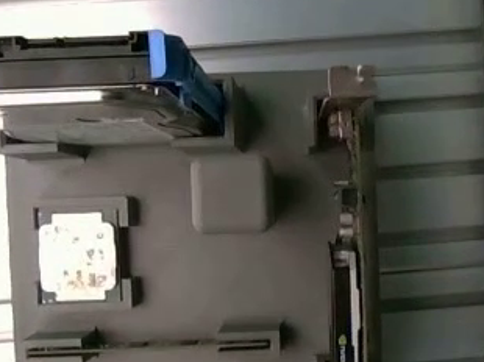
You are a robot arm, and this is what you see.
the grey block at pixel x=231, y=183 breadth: 0.03 meters
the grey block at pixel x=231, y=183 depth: 0.22 meters
